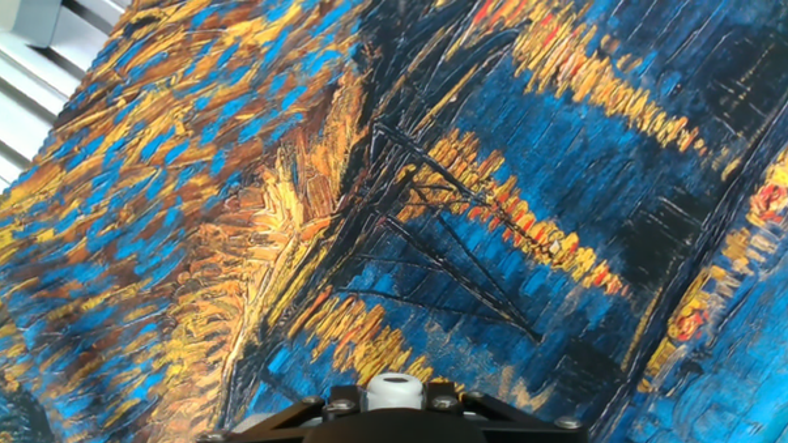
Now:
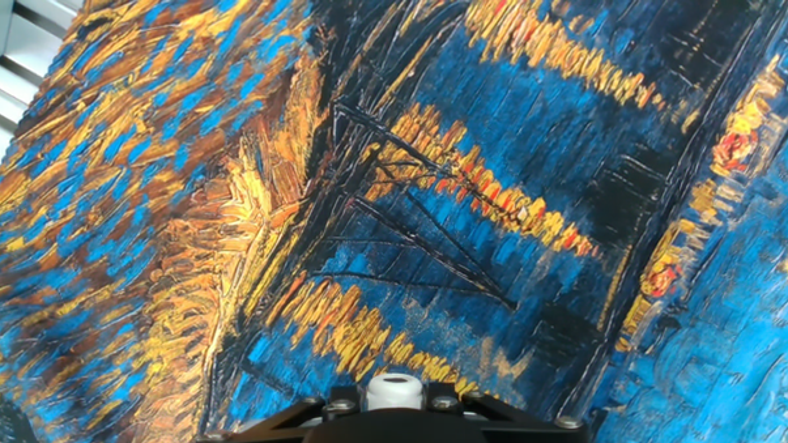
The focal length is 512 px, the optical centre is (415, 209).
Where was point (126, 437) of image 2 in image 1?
[141, 436]
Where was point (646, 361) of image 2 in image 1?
[666, 403]
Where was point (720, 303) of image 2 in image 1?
[745, 352]
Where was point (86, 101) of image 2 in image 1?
[127, 98]
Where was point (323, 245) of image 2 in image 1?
[351, 261]
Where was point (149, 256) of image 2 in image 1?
[178, 258]
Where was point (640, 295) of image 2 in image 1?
[666, 338]
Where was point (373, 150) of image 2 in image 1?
[408, 172]
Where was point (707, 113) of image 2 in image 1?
[748, 162]
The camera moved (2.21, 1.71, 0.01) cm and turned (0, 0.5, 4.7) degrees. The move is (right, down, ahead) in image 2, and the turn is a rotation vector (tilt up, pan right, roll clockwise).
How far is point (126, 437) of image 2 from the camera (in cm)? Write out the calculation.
Same point in image 1: (141, 436)
Lens distortion: too large to triangulate
Estimated depth ≈ 38.8 cm
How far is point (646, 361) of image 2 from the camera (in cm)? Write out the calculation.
Same point in image 1: (666, 403)
Lens distortion: small
With the camera's turn undone = (666, 403) rotated by (0, -0.5, -4.7) degrees = (675, 381)
Parallax in x = 675 - 646 = 29 px
Pixels from centre = 675 - 415 = 260 px
Depth = (focal length · move right - pixels from centre · move ahead) / parallax = (512 · 2.21 - 260 · 0.01) / 29 = (1131.52 - 2.6) / 29 = 1128.92 / 29 = 38.9 cm
